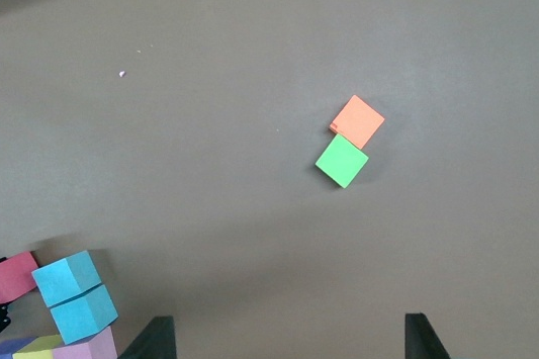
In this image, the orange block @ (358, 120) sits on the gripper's right.
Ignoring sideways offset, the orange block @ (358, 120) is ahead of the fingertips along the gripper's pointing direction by 0.432 m.
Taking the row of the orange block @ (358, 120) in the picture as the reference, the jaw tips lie below it.
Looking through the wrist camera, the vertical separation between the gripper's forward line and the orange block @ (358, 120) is 0.095 m up.
